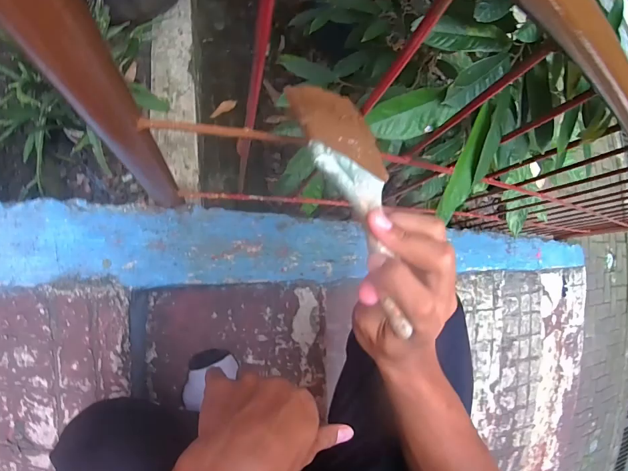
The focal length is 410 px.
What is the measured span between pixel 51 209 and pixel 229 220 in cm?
29.8

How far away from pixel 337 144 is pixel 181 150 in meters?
0.76

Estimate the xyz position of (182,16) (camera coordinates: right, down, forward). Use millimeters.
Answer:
(-335, -631, 1010)

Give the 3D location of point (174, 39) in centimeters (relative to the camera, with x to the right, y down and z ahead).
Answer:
(-35.4, -54.9, 99.7)

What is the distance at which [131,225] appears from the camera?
1.887 feet

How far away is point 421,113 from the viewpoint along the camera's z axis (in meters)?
0.41

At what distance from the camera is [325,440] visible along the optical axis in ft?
1.02

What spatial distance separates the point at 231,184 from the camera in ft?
4.02

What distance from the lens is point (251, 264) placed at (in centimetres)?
70.9

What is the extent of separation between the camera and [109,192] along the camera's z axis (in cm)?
94.9

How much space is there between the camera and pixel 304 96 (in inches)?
12.55

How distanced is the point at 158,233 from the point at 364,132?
1.286 ft

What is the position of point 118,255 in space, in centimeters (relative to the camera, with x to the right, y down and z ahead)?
(-28.4, 2.9, 55.3)

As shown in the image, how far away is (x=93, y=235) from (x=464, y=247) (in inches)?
38.66

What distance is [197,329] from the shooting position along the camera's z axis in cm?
71.4

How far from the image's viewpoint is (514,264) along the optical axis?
4.609 ft

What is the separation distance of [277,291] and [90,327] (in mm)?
351
